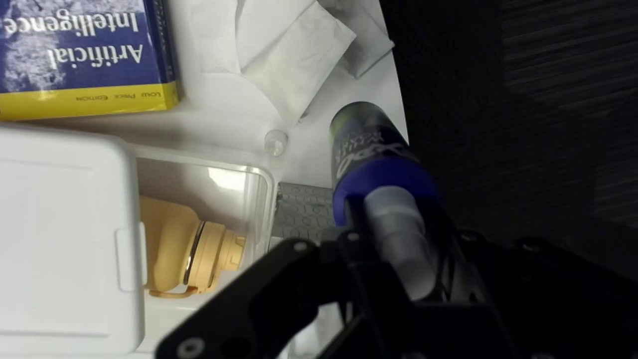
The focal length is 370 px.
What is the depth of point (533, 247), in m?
0.118
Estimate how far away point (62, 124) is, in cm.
37.7
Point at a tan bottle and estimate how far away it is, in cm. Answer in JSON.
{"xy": [193, 248], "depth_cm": 35.9}
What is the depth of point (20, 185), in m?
0.270
